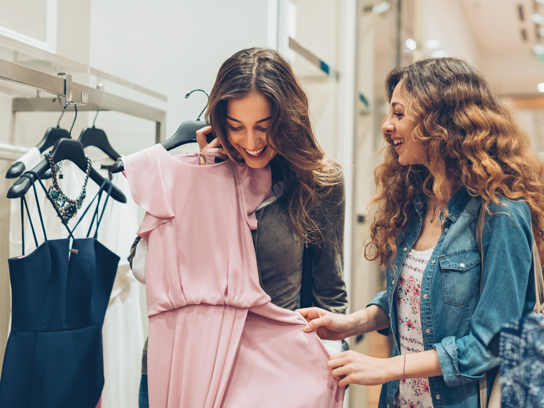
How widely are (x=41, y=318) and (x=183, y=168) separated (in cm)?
55

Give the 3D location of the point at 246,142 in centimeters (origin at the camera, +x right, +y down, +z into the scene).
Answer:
(-7, -16, 112)

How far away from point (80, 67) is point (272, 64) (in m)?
0.69

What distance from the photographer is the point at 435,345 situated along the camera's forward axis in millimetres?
992

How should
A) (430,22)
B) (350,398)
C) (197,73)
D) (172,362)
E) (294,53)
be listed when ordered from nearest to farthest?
(172,362) → (197,73) → (294,53) → (350,398) → (430,22)

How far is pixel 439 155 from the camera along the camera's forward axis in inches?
41.9

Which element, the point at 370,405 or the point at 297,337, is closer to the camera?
the point at 297,337

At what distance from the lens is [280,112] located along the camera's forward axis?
3.61ft

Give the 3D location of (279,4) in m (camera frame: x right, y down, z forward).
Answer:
(0.03, -0.78, 1.73)

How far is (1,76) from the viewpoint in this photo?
113cm

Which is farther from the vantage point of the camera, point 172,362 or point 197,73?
point 197,73

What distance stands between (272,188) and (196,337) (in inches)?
17.3

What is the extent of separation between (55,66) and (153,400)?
103 cm

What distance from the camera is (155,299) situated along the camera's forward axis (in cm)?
106

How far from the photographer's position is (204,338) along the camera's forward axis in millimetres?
1044

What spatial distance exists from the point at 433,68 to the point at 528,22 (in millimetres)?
5128

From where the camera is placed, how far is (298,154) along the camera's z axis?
3.80ft

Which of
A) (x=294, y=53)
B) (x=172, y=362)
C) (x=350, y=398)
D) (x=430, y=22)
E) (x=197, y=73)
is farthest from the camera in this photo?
(x=430, y=22)

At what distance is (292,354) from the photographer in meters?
1.08

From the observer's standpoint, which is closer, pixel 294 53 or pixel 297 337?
pixel 297 337

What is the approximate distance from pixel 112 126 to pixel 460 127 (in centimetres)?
141

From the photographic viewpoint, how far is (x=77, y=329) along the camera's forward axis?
4.15 feet

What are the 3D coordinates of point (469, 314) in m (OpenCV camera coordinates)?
(0.45, 0.25, 1.00)
